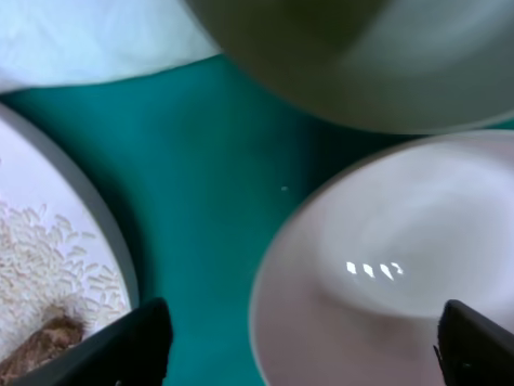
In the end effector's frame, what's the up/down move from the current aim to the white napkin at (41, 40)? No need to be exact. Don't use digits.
up by seven centimetres

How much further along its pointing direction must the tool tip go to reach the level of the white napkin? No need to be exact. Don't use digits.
six centimetres

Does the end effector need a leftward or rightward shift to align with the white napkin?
left

